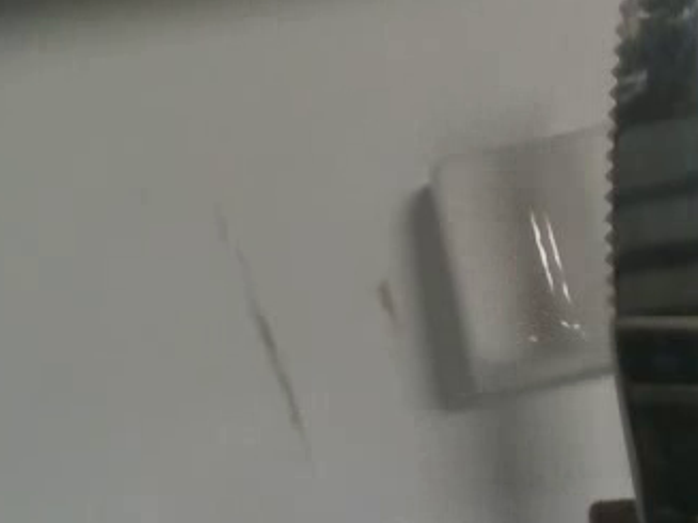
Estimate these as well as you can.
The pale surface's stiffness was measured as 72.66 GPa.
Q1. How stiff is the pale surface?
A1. 72.66 GPa

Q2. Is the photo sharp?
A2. No, it's blurry

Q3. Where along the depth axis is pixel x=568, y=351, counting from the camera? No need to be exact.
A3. 222 mm.

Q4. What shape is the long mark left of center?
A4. A thin slanted line

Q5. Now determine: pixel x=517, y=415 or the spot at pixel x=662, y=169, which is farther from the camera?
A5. Pixel x=517, y=415.

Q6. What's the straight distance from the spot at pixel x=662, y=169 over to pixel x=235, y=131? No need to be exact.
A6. 114 mm.

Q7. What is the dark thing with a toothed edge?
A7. It looks like part of the robot's gripper, at the right edge of the photo.

